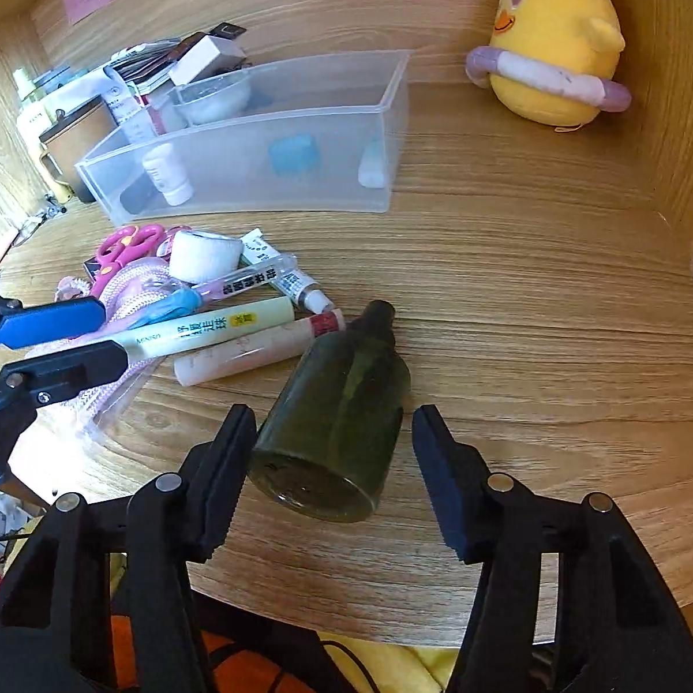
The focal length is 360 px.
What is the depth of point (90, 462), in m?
0.149
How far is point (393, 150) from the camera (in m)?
0.207
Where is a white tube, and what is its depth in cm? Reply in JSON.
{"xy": [281, 342], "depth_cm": 15.5}
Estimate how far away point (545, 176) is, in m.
0.214
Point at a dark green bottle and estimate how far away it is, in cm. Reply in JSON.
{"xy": [326, 438], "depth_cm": 9.5}
